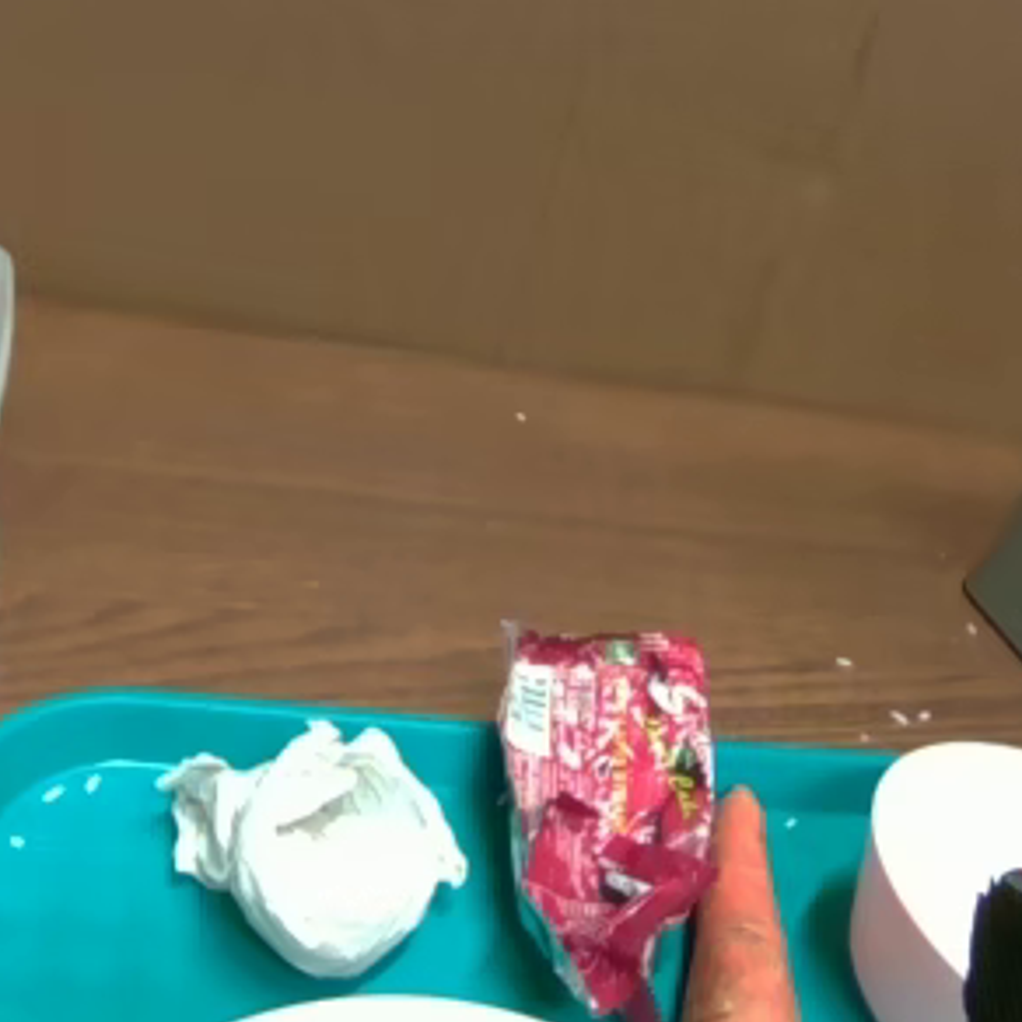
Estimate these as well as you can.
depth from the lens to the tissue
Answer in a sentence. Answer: I'd say 27.8 centimetres.
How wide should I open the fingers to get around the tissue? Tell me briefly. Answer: The tissue: about 5.8 centimetres.
